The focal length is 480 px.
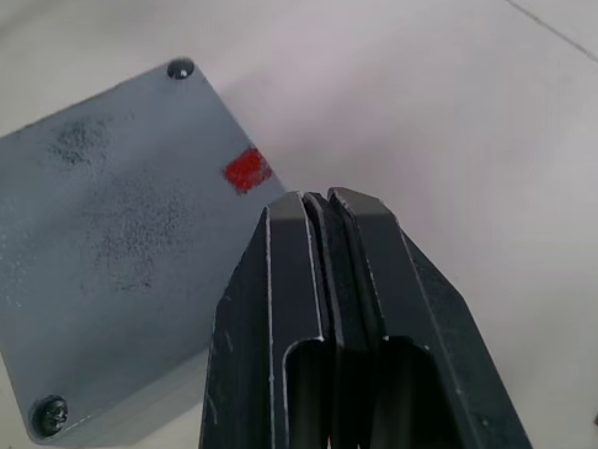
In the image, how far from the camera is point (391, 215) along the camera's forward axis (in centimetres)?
7.8

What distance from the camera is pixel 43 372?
9.9 cm

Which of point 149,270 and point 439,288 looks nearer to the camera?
point 439,288

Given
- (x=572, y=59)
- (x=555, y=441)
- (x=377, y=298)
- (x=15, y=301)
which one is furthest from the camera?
(x=572, y=59)

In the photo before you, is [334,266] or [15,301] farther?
[15,301]

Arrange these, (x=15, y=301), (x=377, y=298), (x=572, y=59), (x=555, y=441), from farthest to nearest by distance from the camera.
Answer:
(x=572, y=59) > (x=555, y=441) > (x=15, y=301) > (x=377, y=298)

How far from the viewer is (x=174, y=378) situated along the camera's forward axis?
10.5cm

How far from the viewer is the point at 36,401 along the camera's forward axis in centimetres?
9.6

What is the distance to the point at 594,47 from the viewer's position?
0.216 meters

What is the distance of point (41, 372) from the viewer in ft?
0.324

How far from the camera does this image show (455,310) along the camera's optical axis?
6.7cm

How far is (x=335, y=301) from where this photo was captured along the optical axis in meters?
0.065

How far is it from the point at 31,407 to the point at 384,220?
7.9 centimetres

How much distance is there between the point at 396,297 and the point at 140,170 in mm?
82

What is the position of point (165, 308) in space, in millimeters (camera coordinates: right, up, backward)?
(-29, -18, -106)

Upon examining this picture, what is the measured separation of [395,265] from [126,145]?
0.087 meters

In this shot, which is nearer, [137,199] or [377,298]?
[377,298]

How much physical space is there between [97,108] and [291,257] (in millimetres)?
91

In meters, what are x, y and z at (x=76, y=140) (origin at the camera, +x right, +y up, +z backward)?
(-0.060, 0.023, -0.125)

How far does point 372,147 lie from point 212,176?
0.283 ft

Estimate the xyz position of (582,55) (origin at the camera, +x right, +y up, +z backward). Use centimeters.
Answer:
(12.6, 7.5, -21.6)

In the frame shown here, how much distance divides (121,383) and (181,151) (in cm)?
5.8

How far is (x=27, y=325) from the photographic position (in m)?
0.103
